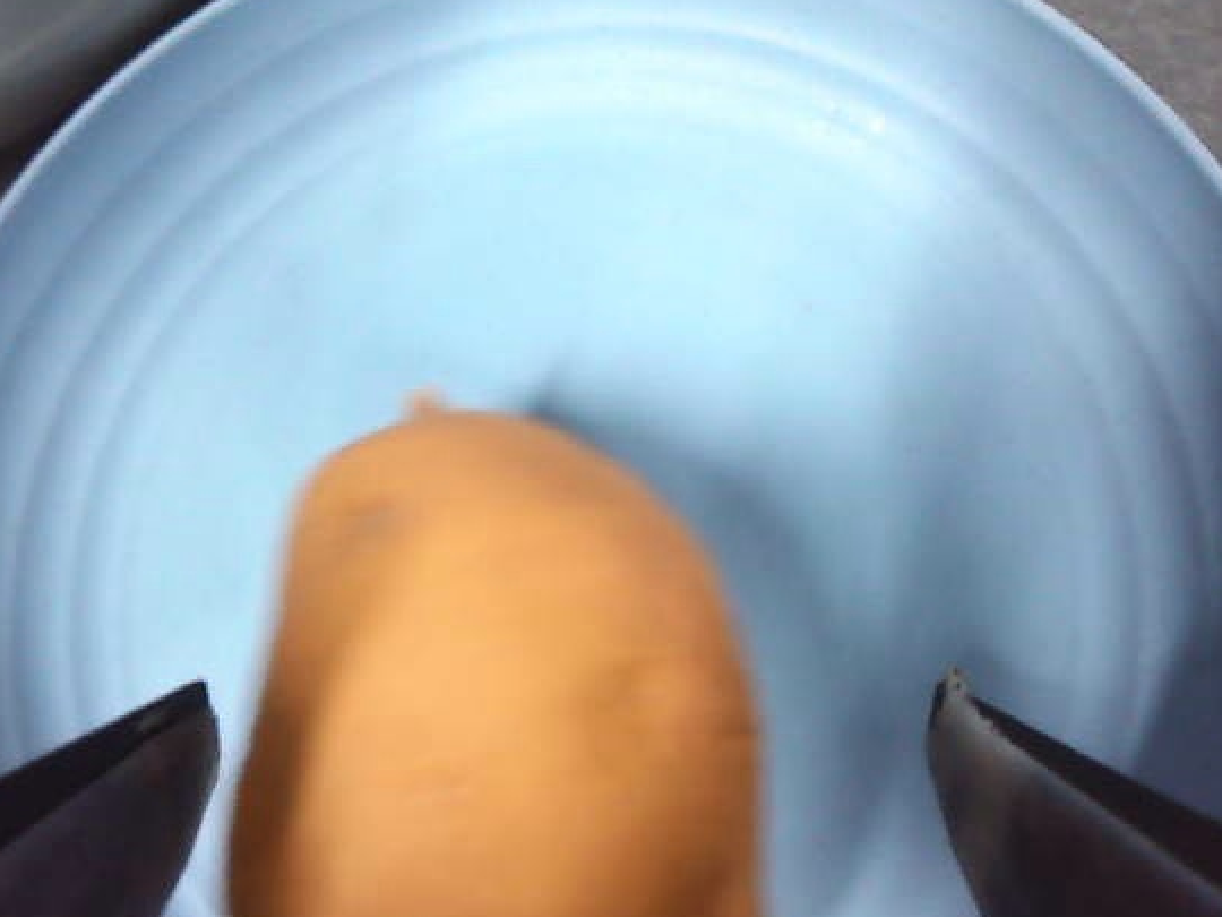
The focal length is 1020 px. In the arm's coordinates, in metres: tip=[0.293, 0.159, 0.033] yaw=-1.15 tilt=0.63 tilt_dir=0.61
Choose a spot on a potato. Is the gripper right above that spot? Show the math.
Potato: at (503, 721)
Where the gripper would land: (576, 710)
Gap right in the picture ≈ -0.003 m
Gap up in the picture ≈ -0.003 m
Picture right, in the arm's axes = (cos(yaw), sin(yaw)) = (cos(-1.15), sin(-1.15)) = (0.408, -0.913)
Picture up, in the arm's axes = (-sin(yaw), cos(yaw)) = (0.913, 0.408)
Move = gap right × picture right + gap up × picture up = -0.003 × (0.408, -0.913) + (-0.003) × (0.913, 0.408) = (-0.004, 0.002) m
Goal = tip + move = (0.293, 0.159) + (-0.004, 0.002) = (0.289, 0.161) m
Distance to move = √((-0.004)² + 0.002²) = 0.004 m
Lined up (within 0.02 m)? 0.004 < 0.02, so yes
